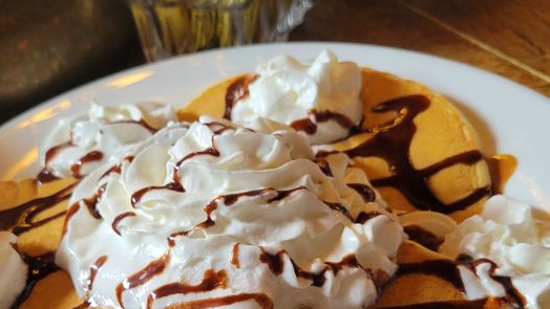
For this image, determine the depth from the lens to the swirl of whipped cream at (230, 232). Roughly 378 millimeters from the viewpoint.
